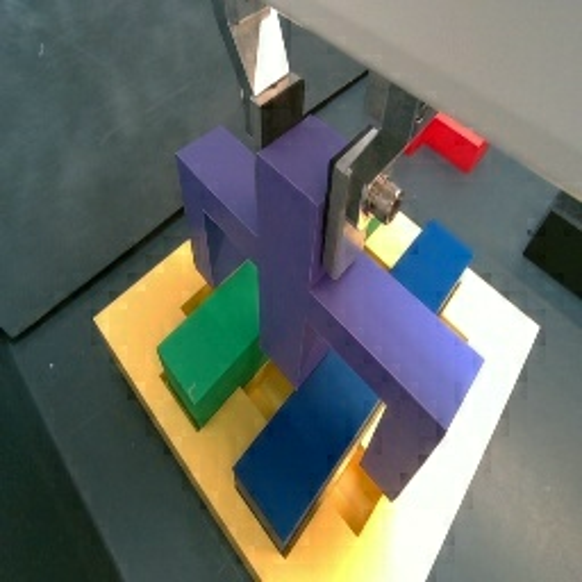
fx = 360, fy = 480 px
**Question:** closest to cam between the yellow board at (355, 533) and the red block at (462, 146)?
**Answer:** the yellow board

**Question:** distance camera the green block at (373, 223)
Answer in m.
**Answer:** roughly 0.289 m

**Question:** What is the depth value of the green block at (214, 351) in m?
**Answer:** roughly 0.208 m

